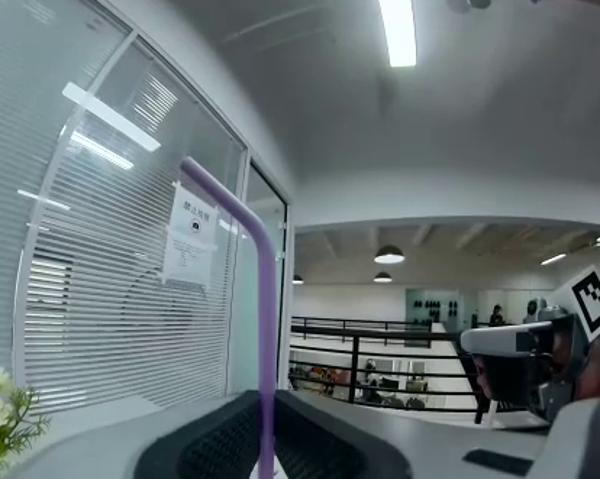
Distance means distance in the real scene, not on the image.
[INFO] distance from the spot at pixel (451, 214) to the spot at pixel (425, 172): 0.55 m
[INFO] the spot at pixel (451, 214) depth from viewpoint: 2.12 m
[INFO] nearest pick (the spot at pixel (150, 136), the spot at pixel (425, 172)): the spot at pixel (150, 136)
[INFO] the spot at pixel (287, 253) camera range: 2.40 m
